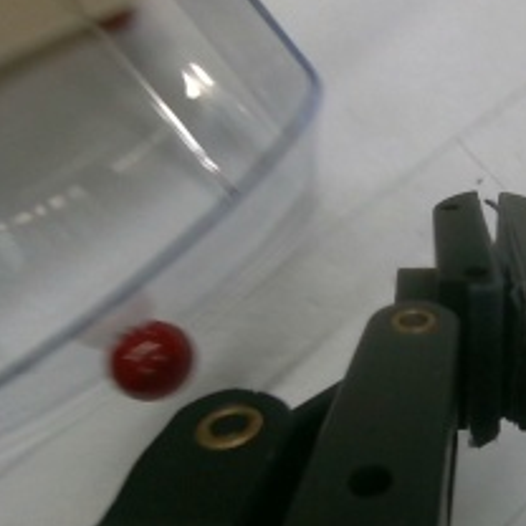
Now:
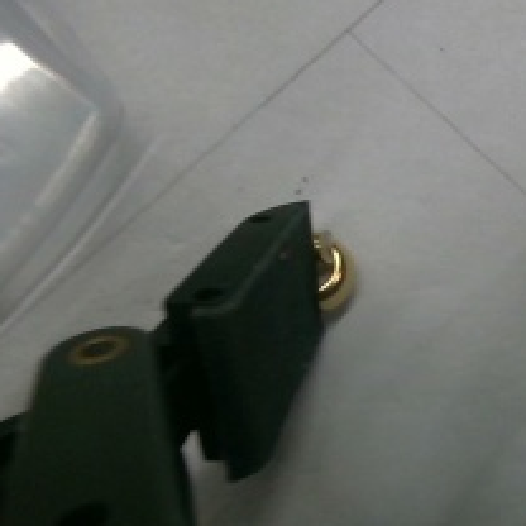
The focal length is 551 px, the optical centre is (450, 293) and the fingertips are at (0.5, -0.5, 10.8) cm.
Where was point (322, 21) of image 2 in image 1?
[440, 131]
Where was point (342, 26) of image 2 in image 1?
[452, 135]
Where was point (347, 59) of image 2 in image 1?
[454, 157]
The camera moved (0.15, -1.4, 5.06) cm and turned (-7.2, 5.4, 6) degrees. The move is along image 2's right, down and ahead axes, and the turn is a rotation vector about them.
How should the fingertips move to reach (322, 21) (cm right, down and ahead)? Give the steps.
Same point in image 1: (440, 131)
Lens distortion: small
Corrected for the turn = (440, 131) rotated by (7.2, -5.4, -6) degrees = (365, 56)
Shift in x = 365 - 322 = 43 px
Pixels from centre = 365 - 450 = -85 px
Depth = (focal length * move right - pixels from centre * move ahead) / shift = (551 * 0.15 - (-85) * 5.06) / 43 = (82.65 - (-430.1)) / 43 = 512.75 / 43 = 11.9 cm
Right of the camera = (x - centre x) * depth / focal length = (322 - 450) * 11.9 / 551 = -2.8 cm
Down from the camera = (y - centre y) * depth / focal length = (21 - 293) * 11.9 / 551 = -5.9 cm
Offset = (right, down, depth) - fingertips = (-2.8, -5.9, 11.9) - (0.5, -0.5, 10.8) = (-3.3, -5.4, 1.1) cm
Between the fingers? no
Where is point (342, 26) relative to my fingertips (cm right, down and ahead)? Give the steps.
Same point in image 1: (452, 135)
Lens distortion: small
Corrected for the turn = (452, 135) rotated by (7.2, -5.4, -6) degrees = (378, 59)
Shift in x = 378 - 342 = 36 px
Pixels from centre = 378 - 450 = -72 px
Depth = (focal length * move right - pixels from centre * move ahead) / shift = (551 * 0.15 - (-72) * 5.06) / 36 = (82.65 - (-364.32)) / 36 = 446.97 / 36 = 12.4 cm
Right of the camera = (x - centre x) * depth / focal length = (342 - 450) * 12.4 / 551 = -2.4 cm
Down from the camera = (y - centre y) * depth / focal length = (26 - 293) * 12.4 / 551 = -6.0 cm
Offset = (right, down, depth) - fingertips = (-2.4, -6.0, 12.4) - (0.5, -0.5, 10.8) = (-2.9, -5.5, 1.6) cm
Between the fingers? no
